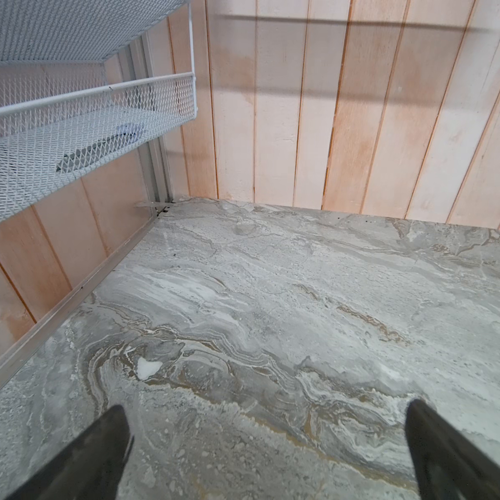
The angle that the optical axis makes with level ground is 35 deg.
